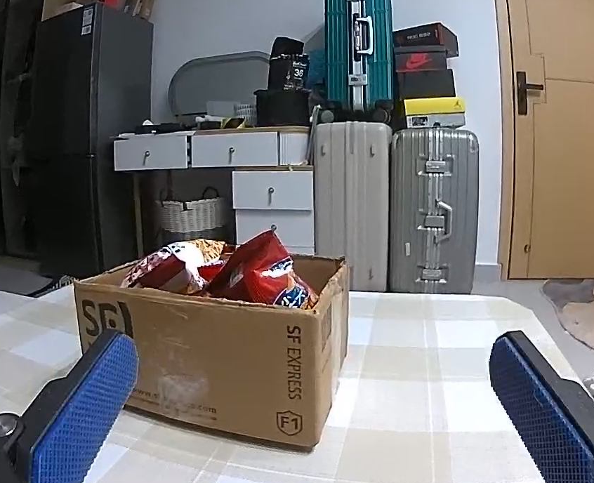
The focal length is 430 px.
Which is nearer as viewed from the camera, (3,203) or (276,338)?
(276,338)

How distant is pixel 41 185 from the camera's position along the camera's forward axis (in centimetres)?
230.3

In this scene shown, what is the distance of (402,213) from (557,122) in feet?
3.826

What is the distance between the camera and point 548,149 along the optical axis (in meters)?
2.066

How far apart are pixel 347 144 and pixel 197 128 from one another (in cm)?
77.8

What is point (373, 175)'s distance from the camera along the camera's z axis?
1.788 meters

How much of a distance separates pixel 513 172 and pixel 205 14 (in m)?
2.064

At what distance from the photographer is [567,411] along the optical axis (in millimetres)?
70

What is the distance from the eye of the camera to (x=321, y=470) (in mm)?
279

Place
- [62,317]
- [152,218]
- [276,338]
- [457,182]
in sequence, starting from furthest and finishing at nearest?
[152,218], [457,182], [62,317], [276,338]

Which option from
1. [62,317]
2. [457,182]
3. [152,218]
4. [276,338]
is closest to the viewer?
[276,338]

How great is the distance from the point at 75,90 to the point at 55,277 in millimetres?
1108

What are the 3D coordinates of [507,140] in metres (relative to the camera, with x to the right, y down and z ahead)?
(1.148, -0.541, 2.114)

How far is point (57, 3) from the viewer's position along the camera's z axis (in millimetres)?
2212

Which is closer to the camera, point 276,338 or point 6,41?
point 276,338

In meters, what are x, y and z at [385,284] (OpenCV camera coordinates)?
(0.391, 0.193, 1.876)

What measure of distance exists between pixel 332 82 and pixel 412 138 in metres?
0.522

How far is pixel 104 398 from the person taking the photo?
9.2 cm

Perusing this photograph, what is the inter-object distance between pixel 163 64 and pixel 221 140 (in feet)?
3.257

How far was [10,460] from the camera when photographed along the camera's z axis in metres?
0.059

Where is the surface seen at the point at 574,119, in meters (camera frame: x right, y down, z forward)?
(1.559, -0.668, 1.992)

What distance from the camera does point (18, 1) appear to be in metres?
2.218
